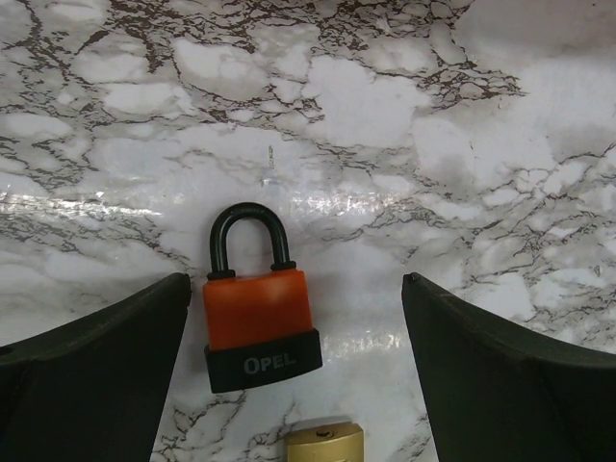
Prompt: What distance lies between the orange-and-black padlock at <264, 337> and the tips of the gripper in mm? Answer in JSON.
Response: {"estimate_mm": 24}

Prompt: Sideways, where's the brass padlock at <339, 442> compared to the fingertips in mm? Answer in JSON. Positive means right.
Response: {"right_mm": 19}

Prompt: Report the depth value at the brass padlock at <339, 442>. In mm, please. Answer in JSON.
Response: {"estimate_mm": 168}

